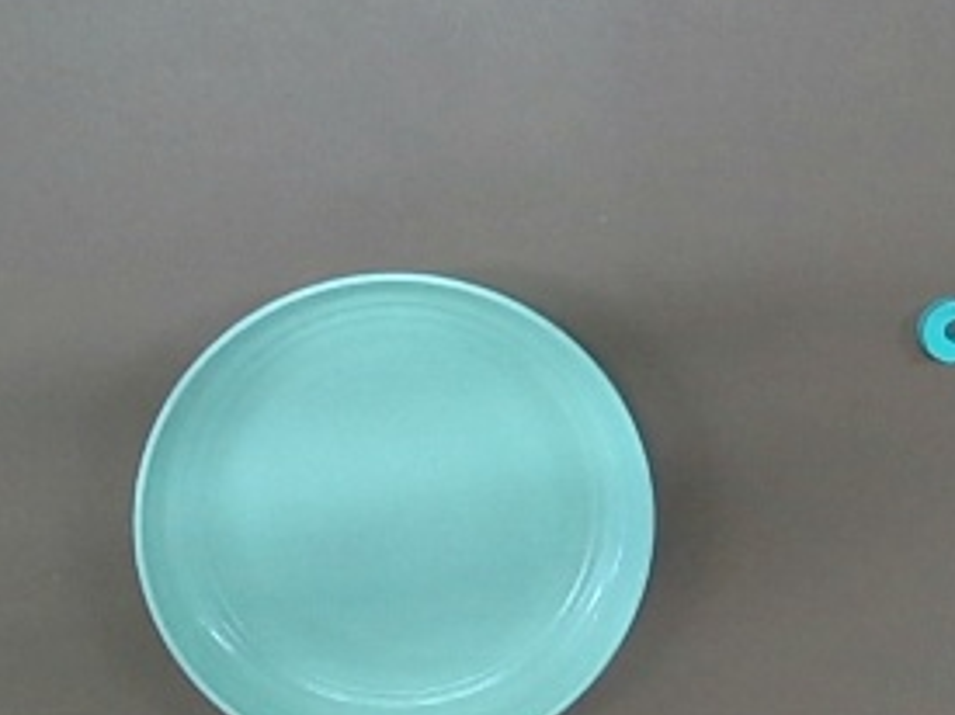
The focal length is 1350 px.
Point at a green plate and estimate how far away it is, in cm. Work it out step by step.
Pixel: (394, 498)
Edges: (137, 522), (651, 522)
Size in the image = 651 - 137 = 514 px
Real size: about 19.7 cm
Distance from the camera = focal length * real size / size in the image = 1350 * 19.7 / 514 = 51.7 cm
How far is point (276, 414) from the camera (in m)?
0.53
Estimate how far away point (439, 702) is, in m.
0.54
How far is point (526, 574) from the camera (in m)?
0.54
